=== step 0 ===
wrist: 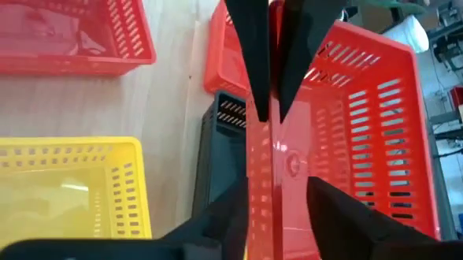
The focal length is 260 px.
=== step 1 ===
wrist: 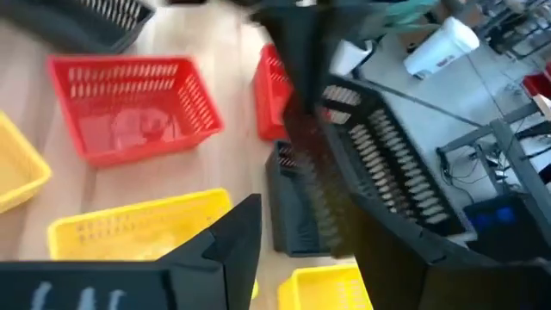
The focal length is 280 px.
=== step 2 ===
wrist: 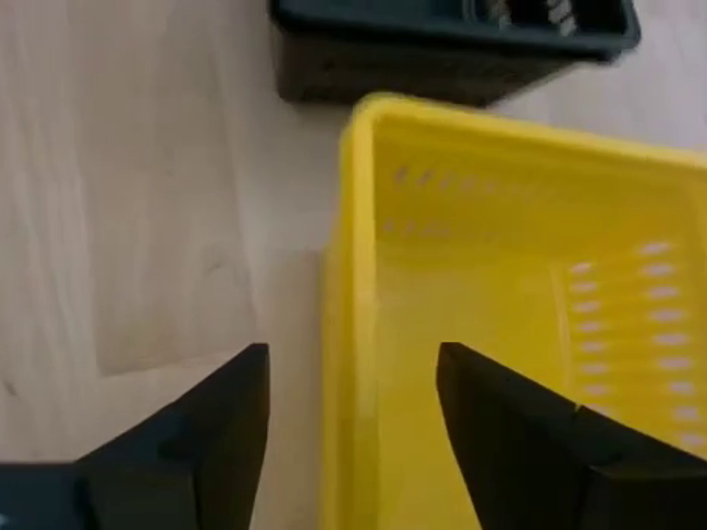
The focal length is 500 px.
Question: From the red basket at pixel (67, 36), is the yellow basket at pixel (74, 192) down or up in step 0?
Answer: Down.

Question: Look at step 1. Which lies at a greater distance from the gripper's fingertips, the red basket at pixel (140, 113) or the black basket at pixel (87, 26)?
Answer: The black basket.

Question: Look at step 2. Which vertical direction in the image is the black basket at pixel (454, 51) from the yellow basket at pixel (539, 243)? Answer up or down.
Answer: Up.

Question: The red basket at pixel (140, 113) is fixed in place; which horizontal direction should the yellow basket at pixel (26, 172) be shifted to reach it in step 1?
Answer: Right.

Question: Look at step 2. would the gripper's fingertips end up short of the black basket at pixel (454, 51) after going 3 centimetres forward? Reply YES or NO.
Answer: YES.

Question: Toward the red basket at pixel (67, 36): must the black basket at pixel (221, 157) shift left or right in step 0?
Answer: Left.

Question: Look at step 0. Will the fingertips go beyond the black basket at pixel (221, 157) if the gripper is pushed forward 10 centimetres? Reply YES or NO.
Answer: NO.

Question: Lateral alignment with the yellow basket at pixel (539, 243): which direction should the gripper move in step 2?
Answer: Right.

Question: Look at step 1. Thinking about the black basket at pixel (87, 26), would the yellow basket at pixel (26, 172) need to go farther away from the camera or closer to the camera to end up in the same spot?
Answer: Farther.

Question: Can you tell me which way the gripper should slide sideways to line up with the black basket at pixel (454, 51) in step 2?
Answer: Right.

